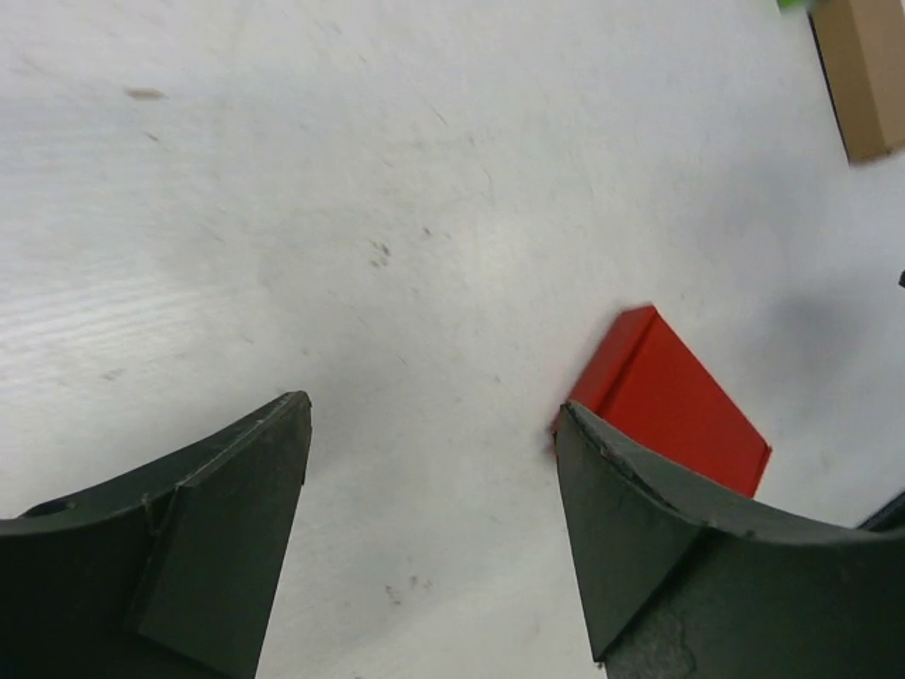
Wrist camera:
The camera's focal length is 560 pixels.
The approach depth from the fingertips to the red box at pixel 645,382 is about 8 centimeters.
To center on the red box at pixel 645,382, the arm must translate right.
